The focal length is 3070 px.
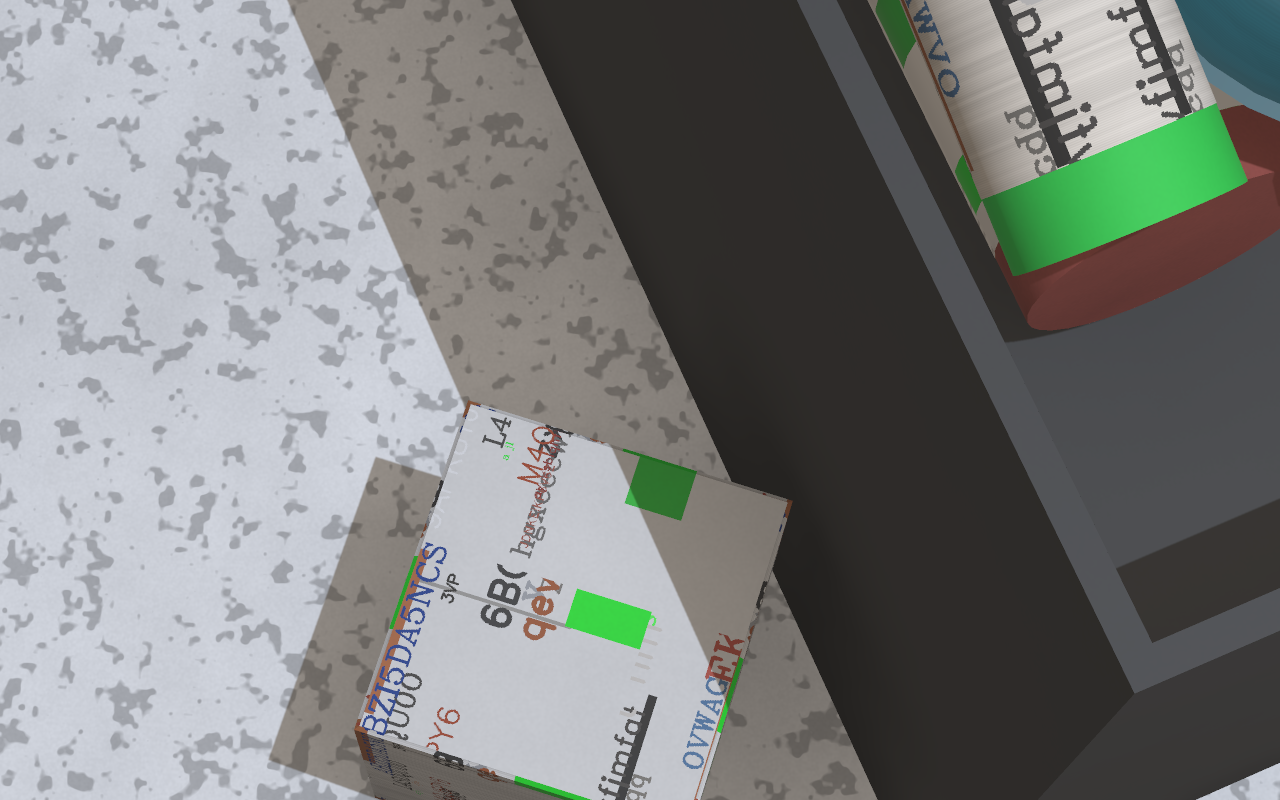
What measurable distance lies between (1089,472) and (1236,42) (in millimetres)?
102

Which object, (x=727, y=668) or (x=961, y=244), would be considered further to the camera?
(x=961, y=244)

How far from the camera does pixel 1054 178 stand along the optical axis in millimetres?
532

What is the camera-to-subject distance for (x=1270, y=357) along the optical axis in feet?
2.112

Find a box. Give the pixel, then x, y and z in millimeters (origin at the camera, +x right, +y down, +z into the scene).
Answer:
(567, 623), at (-13, 40, 551)

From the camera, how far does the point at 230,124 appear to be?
65.5 centimetres

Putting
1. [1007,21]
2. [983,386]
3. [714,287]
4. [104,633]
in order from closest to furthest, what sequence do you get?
1. [983,386]
2. [1007,21]
3. [714,287]
4. [104,633]

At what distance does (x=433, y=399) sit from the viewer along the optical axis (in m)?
0.639

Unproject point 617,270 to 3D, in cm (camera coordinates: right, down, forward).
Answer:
(-0.5, -2.7, 64.8)

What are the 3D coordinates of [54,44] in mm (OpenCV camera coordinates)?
(-126, -76, 659)

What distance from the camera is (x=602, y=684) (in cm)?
54.8

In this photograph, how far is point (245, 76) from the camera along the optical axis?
65.9cm

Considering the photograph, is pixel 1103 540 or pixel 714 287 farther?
pixel 1103 540

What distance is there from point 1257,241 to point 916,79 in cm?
8.0

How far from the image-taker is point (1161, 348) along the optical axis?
25.34 inches

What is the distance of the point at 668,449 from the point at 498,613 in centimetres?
9.6

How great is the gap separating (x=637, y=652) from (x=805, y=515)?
4.5 centimetres

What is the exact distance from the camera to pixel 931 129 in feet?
2.066
